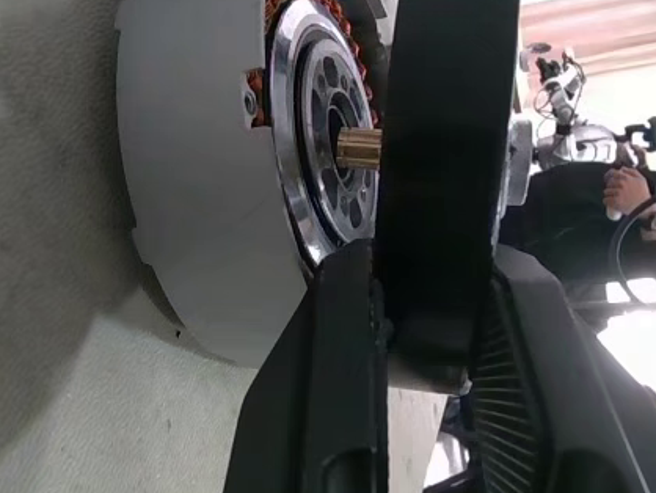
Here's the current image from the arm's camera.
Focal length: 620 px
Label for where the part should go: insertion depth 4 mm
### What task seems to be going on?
A motor-like device seems to be being put together or taken apart.

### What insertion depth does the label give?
4 mm

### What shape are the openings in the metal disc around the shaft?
rounded holes

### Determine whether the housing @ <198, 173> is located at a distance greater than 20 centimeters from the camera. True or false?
False.

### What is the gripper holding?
a black, rounded part with a smooth rim

